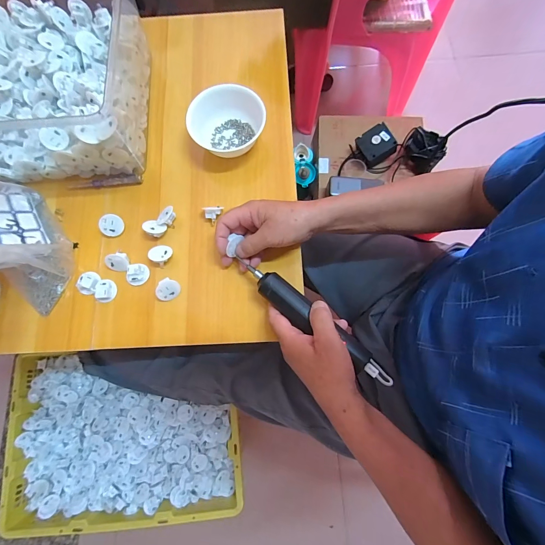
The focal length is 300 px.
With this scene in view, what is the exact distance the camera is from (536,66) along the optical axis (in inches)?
44.87

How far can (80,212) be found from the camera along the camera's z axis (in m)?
0.468

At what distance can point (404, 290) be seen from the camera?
0.481 metres

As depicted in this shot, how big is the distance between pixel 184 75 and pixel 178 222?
0.342 meters

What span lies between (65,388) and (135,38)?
0.689 metres

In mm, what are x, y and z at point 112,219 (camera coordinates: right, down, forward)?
(-235, -77, 440)

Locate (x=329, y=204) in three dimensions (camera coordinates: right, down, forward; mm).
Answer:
(71, -86, 379)

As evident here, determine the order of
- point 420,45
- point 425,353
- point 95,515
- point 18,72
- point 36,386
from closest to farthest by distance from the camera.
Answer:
point 425,353 < point 18,72 < point 95,515 < point 36,386 < point 420,45

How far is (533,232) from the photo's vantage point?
265 millimetres

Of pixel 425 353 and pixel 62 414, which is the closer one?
pixel 425 353

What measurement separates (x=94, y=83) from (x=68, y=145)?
0.089m

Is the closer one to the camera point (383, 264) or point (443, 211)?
point (443, 211)

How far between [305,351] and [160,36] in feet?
2.058

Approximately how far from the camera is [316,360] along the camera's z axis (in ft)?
1.051

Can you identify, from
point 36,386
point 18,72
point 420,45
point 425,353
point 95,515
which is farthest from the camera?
point 420,45

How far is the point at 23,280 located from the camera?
419 mm

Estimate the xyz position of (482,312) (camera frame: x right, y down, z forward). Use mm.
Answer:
(213, 40, 304)

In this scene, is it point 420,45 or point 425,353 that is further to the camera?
point 420,45

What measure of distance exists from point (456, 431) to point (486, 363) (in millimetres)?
73

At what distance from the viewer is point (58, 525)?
1.928ft

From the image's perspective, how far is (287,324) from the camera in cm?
36.3

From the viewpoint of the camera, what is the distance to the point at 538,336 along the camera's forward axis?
0.779 ft

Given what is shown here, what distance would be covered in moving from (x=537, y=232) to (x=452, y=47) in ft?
4.045
